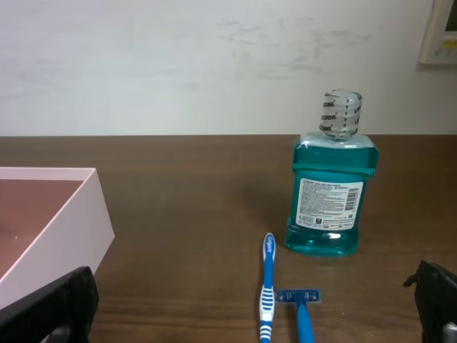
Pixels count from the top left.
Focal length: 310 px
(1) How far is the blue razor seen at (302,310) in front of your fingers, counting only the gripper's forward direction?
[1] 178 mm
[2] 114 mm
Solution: [2]
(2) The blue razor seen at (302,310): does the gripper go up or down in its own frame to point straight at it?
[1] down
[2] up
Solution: [1]
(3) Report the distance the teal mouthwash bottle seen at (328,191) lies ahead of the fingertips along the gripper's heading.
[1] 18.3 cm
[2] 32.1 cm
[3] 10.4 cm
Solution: [1]
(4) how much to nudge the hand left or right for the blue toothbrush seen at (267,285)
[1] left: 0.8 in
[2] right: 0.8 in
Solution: [2]
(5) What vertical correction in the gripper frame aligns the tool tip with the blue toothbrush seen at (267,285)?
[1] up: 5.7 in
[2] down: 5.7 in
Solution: [2]
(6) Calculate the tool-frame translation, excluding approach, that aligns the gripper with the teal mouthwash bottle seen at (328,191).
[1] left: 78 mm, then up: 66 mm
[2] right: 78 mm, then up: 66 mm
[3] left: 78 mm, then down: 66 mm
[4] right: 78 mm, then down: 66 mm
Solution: [4]
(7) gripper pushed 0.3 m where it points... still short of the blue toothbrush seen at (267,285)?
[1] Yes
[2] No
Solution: [2]
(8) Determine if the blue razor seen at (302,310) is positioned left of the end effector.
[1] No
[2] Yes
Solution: [1]
